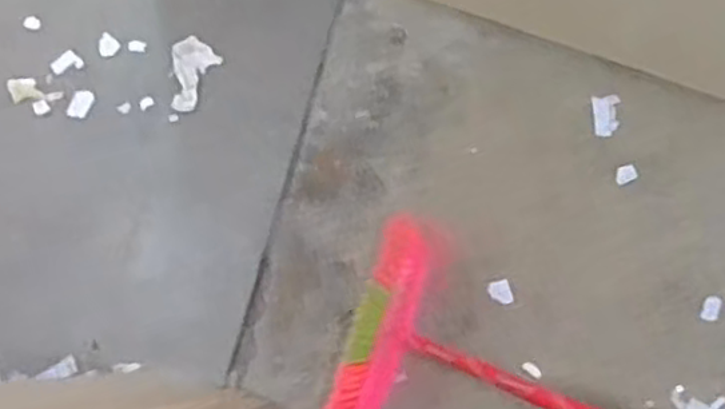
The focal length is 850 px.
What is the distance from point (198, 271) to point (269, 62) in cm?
38.4

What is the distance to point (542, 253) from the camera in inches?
56.07

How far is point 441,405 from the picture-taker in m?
1.401

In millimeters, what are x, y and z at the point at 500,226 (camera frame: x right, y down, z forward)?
(233, 37, 1441)

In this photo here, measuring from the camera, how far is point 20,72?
1.548 m

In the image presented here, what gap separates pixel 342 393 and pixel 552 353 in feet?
1.139

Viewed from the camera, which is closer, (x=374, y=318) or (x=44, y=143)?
(x=374, y=318)

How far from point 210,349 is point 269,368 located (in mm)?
118

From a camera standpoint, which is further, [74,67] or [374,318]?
[74,67]

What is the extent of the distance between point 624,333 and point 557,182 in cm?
26.8

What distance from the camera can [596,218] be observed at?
1.423 meters

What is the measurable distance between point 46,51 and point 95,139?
202mm

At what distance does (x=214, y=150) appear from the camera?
1.491m

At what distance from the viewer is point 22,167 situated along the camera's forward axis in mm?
1507

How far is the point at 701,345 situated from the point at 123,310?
38.18 inches

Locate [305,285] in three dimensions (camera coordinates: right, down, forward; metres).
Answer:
(-0.095, 0.134, 1.447)

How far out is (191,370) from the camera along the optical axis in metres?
1.496

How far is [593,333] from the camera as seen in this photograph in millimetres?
1402

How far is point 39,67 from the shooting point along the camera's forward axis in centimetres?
154.8

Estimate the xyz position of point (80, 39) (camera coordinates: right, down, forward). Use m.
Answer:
(-0.510, -0.299, 1.546)
